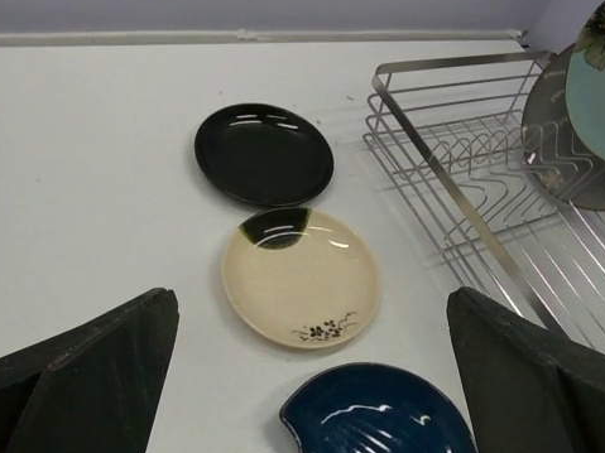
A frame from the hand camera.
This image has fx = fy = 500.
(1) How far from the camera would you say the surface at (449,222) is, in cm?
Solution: 56.2 centimetres.
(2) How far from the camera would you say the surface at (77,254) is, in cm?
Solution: 43.5 centimetres.
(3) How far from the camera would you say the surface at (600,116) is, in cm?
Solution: 53.7 centimetres.
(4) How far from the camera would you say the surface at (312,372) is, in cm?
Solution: 41.8 centimetres.
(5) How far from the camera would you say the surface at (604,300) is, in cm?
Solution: 54.5 centimetres.
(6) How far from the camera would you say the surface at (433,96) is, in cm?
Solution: 70.4 centimetres.
